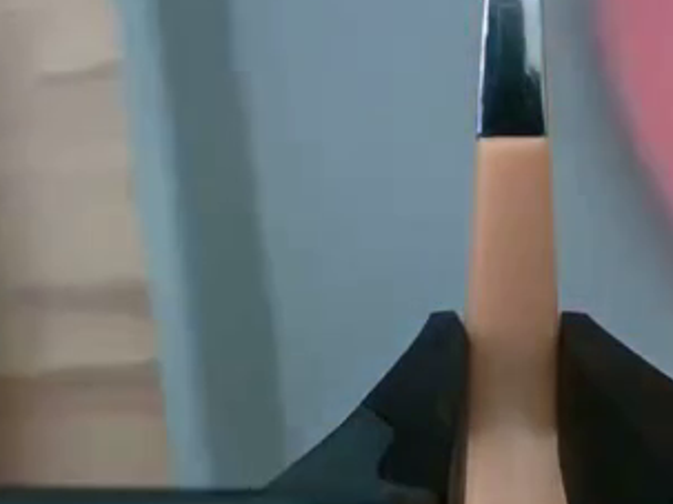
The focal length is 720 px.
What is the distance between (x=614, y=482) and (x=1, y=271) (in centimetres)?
16.9

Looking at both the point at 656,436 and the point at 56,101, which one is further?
the point at 56,101

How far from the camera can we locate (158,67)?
194mm

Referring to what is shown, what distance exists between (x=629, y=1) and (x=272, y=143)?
3.78 inches

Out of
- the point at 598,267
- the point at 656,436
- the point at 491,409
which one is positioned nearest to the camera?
the point at 656,436

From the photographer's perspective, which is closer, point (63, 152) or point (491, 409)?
point (491, 409)

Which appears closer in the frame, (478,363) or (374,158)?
(478,363)

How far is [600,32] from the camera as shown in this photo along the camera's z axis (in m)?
0.163

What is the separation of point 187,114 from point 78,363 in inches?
2.73

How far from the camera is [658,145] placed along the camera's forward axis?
162mm

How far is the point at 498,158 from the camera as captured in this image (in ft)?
0.319

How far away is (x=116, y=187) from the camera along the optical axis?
19.4 cm

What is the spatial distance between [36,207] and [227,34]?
6.6 cm

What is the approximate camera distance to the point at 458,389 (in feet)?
0.259

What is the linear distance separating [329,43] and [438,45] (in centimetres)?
2.9

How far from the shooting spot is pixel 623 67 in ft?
0.533

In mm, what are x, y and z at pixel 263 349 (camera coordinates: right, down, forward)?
(-18, 25, 190)

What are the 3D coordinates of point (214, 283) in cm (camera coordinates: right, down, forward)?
(-3.1, 0.8, 19.2)

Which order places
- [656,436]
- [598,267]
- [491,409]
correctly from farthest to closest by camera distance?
1. [598,267]
2. [491,409]
3. [656,436]

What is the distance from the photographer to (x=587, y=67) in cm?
16.3

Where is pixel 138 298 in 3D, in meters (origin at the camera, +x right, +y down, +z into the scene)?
(-0.050, 0.012, 0.194)

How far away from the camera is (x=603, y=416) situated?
0.234 feet

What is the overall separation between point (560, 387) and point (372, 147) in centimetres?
10.9
